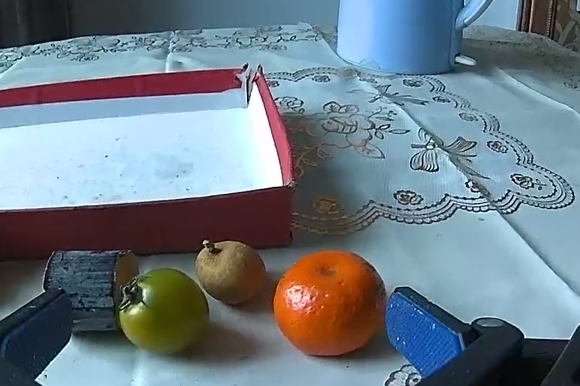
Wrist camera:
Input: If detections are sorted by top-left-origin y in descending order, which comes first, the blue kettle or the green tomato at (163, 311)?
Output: the green tomato
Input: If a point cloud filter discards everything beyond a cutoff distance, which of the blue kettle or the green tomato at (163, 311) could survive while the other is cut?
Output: the green tomato
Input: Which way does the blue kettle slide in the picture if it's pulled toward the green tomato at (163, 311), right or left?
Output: left
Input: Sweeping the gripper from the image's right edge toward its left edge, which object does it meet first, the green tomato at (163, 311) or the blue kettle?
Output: the blue kettle
